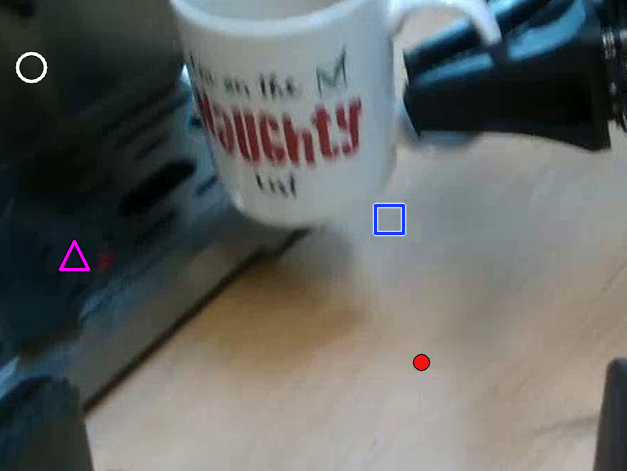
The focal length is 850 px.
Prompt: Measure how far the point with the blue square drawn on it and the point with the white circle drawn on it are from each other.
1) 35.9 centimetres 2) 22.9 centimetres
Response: 2

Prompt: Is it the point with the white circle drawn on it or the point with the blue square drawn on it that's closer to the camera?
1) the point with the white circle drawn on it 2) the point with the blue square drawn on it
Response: 1

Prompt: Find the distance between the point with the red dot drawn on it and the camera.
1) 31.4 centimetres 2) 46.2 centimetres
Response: 2

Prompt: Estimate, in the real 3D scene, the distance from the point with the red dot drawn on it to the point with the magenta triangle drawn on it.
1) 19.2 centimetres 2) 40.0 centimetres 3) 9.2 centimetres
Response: 1

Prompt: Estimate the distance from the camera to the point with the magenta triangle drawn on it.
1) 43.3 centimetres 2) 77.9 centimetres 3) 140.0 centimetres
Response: 1

